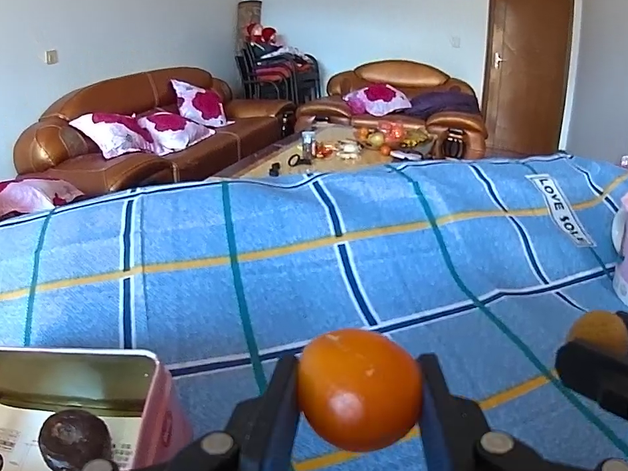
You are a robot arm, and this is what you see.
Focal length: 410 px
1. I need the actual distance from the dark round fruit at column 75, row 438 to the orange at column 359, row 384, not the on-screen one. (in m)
0.145
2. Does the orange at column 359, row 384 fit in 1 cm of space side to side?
no
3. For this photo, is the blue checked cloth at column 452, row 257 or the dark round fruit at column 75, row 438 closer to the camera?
dark round fruit
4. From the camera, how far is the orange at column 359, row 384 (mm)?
99
